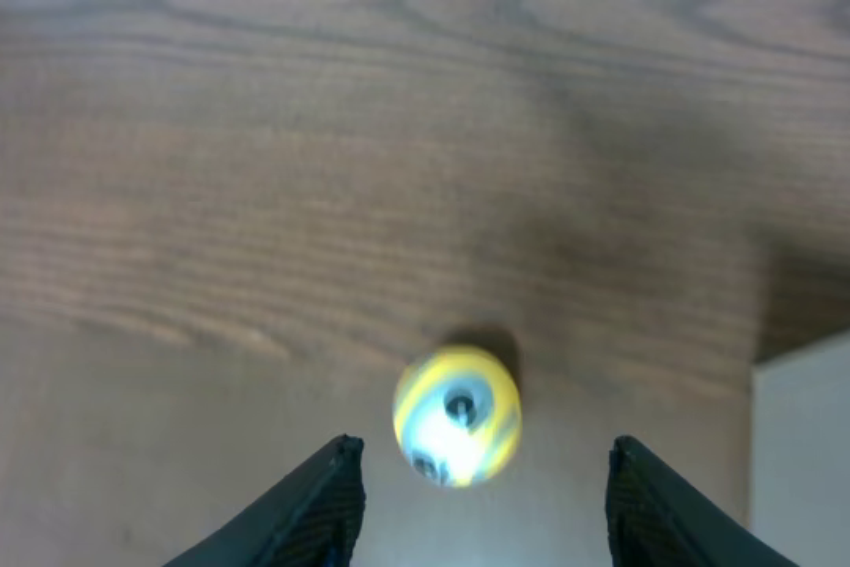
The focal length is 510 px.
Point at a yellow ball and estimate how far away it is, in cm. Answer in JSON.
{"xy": [457, 410], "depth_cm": 21.2}
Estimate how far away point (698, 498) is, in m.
0.071
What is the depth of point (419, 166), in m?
0.308
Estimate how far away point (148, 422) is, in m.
0.279
